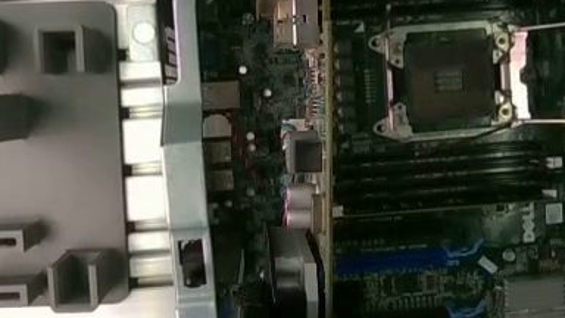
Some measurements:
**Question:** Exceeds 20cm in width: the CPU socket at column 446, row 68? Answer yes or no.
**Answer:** No.

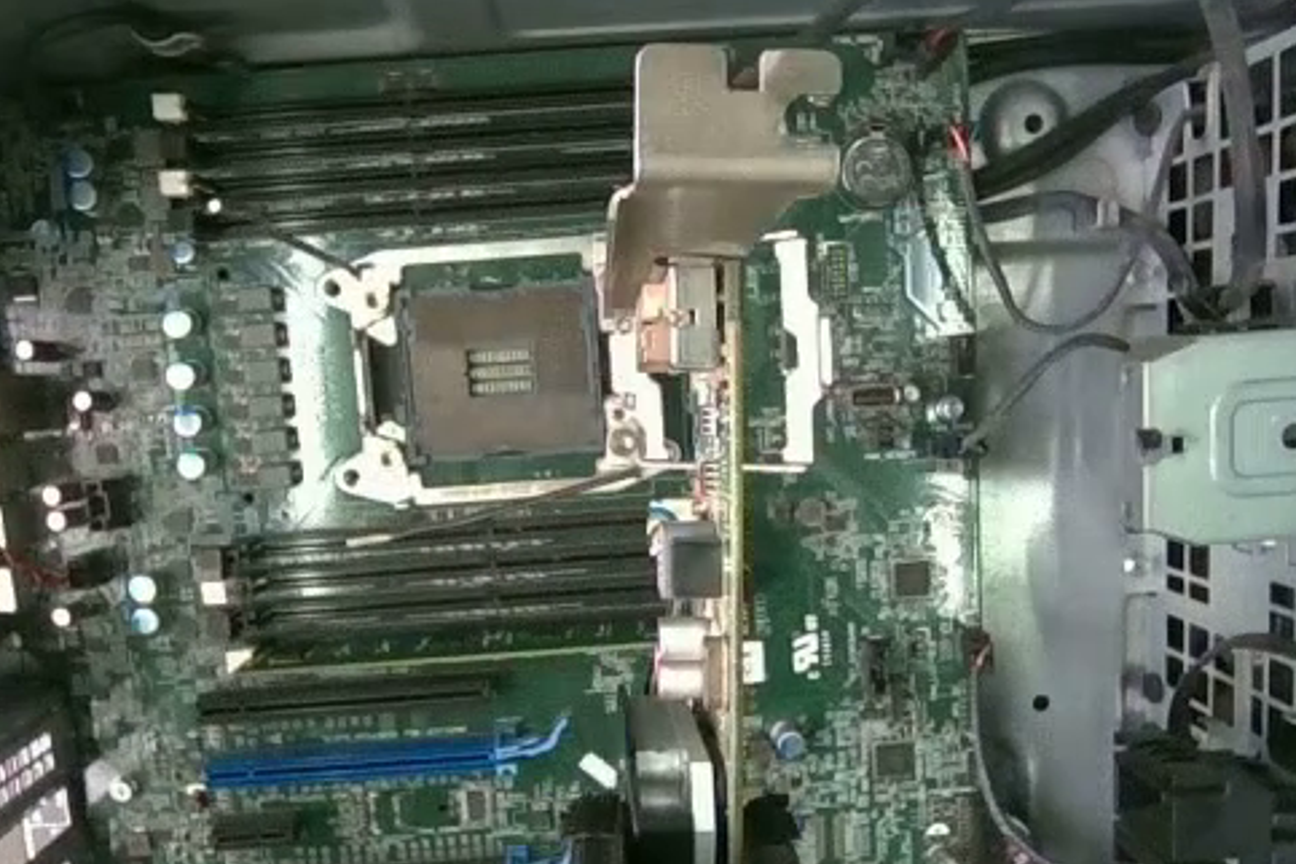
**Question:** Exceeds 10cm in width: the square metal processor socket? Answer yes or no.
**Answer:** No.

